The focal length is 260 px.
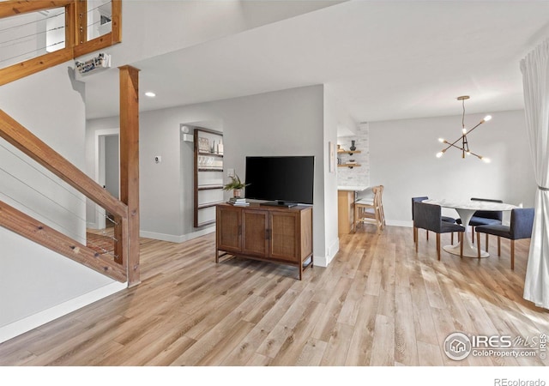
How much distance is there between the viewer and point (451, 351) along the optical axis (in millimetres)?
1868

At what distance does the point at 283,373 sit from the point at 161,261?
2.74m

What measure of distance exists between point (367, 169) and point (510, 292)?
4.15 meters

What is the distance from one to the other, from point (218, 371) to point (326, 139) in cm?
290

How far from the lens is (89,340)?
6.59 feet

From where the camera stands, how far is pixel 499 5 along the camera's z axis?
6.34ft

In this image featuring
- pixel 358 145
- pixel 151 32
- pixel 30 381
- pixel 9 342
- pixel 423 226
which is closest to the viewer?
pixel 30 381

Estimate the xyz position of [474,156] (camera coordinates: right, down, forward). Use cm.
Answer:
(427, -78, 557)

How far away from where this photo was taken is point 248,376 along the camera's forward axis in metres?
1.63

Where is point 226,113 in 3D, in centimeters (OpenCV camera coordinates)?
(-79, -129, 426)

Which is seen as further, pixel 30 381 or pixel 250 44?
pixel 250 44

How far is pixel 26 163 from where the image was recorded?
8.44 ft

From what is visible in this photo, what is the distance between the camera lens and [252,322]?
224 centimetres

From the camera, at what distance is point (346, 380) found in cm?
161

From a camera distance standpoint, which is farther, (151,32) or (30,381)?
(151,32)

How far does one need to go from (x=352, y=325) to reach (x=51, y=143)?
3471mm

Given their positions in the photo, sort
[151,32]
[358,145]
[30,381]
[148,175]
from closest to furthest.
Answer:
[30,381] < [151,32] < [148,175] < [358,145]

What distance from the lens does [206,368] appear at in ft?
5.58

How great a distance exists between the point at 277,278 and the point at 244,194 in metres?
1.31

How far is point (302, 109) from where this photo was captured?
363 cm

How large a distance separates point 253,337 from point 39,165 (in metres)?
2.70

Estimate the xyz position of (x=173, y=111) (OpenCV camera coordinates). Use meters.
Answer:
(-1.86, -1.51, 4.82)

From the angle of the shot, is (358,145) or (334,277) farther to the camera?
(358,145)
